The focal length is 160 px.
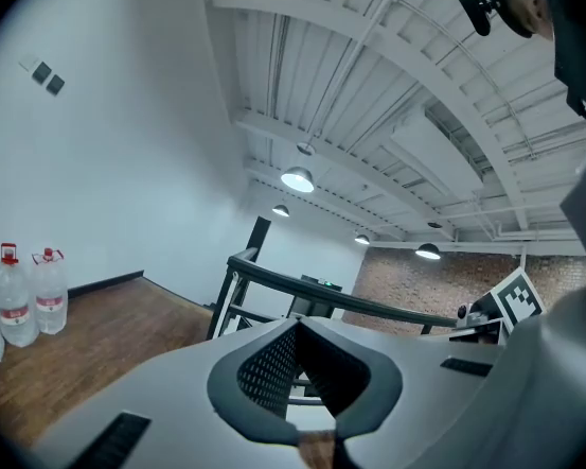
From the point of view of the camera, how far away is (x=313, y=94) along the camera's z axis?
1813 millimetres

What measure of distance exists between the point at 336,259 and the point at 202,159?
6.198 metres

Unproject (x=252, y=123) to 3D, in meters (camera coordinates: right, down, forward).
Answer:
(-0.721, -1.934, 2.450)

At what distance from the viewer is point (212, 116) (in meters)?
1.906

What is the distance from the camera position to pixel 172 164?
167.9cm

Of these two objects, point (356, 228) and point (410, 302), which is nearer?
point (410, 302)

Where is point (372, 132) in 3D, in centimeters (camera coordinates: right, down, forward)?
(120.4, -158.6, 205.3)

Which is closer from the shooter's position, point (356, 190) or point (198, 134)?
point (198, 134)

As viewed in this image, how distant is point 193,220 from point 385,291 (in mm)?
6579

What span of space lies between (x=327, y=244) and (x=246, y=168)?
445.4cm

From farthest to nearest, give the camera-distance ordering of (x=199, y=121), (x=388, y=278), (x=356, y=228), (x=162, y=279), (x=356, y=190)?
(x=356, y=228)
(x=388, y=278)
(x=356, y=190)
(x=162, y=279)
(x=199, y=121)

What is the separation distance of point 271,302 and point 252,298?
2.712 ft

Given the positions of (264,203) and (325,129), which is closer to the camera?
(325,129)

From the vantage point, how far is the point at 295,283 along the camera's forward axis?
2.503 feet

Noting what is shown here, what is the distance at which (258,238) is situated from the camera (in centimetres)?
181.2

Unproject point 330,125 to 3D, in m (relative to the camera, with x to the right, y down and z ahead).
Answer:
(0.587, -1.783, 2.285)

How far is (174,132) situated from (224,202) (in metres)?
2.753

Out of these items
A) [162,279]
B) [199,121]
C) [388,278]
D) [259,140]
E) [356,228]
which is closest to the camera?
[199,121]

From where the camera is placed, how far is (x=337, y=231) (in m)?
6.922

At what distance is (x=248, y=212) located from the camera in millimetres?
6187

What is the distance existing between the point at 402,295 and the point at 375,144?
16.203 ft

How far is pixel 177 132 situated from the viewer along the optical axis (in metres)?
1.476

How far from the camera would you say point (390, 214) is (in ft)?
15.438
